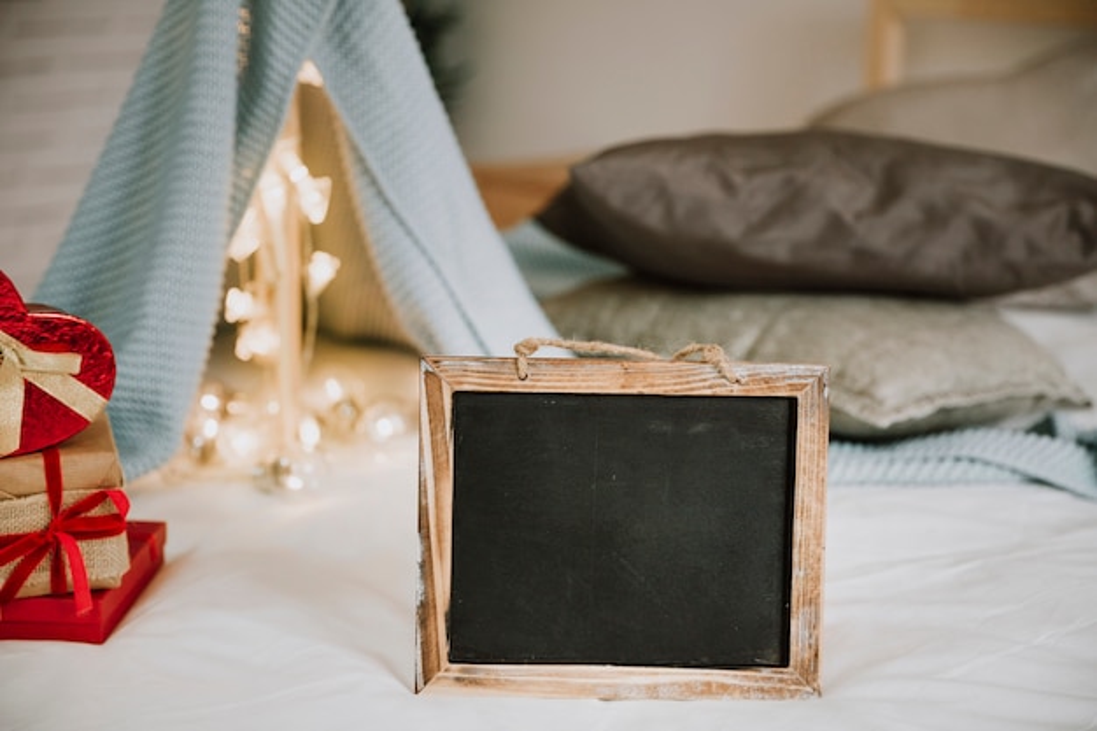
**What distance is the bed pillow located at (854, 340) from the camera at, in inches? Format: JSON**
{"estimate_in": 54.9}

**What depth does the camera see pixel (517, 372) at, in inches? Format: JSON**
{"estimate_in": 37.7}

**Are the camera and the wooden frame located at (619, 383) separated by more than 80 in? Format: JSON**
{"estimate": false}

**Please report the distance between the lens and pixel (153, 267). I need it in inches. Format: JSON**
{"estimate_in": 48.2}

